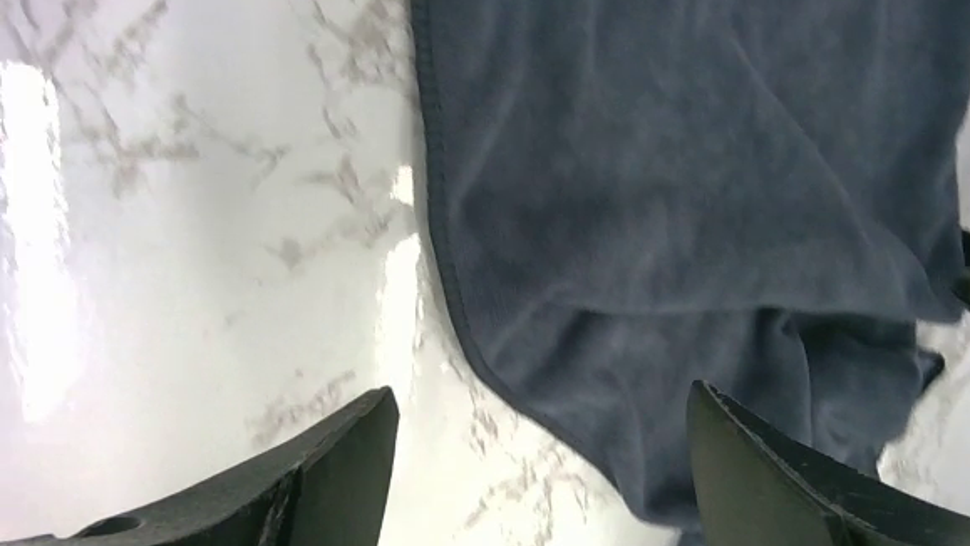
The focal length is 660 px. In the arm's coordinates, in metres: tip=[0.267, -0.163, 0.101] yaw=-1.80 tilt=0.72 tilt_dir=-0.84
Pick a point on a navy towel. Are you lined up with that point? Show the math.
Navy towel: at (694, 118)
Where the gripper would land, going straight down: (418, 301)
Offset right in the image: about 0.110 m
Offset up in the image: about 0.061 m
Image right, in the arm's axes = (cos(yaw), sin(yaw)) = (cos(-1.80), sin(-1.80)) = (-0.227, -0.974)
Image up, in the arm's axes = (-sin(yaw), cos(yaw)) = (0.974, -0.227)
Move = offset right * image right + offset up * image up = 0.110 * (-0.227, -0.974) + 0.061 * (0.974, -0.227) = (0.034, -0.121) m
Goal = tip + move = (0.267, -0.163) + (0.034, -0.121) = (0.301, -0.284) m
Length of the move = sqrt(0.034^2 + (-0.121)^2) = 0.126 m
Lined up (within 0.02 m)? 0.126 >= 0.02, so no
